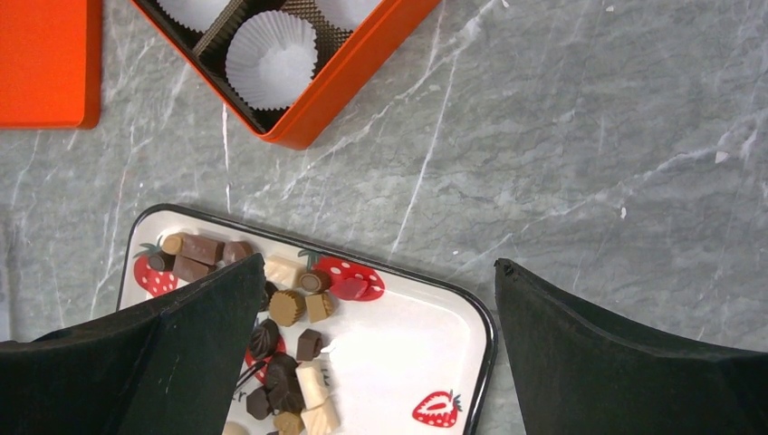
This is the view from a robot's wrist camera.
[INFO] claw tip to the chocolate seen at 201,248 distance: 10.6 inches
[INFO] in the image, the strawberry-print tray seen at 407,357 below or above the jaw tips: below
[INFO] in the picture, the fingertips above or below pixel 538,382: above
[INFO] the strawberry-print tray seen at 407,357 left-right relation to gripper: right
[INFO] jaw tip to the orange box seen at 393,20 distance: 8.6 inches
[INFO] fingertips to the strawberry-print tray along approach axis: 1.6 inches
